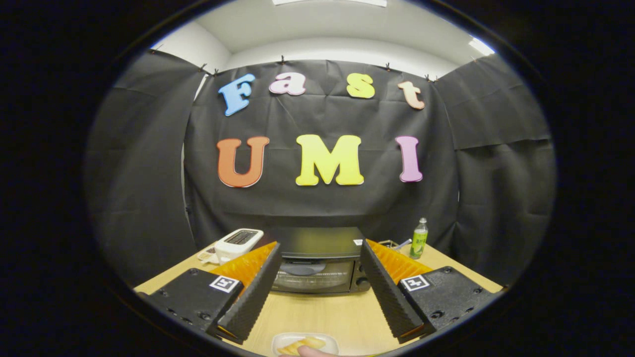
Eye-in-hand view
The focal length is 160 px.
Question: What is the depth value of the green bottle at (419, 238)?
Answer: Approximately 0.516 meters

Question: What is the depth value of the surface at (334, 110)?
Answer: Approximately 0.863 meters

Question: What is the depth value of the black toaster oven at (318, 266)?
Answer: Approximately 0.331 meters

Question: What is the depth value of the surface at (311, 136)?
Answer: Approximately 0.835 meters

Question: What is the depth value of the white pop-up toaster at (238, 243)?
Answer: Approximately 0.441 meters

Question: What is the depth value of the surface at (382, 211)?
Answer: Approximately 0.792 meters

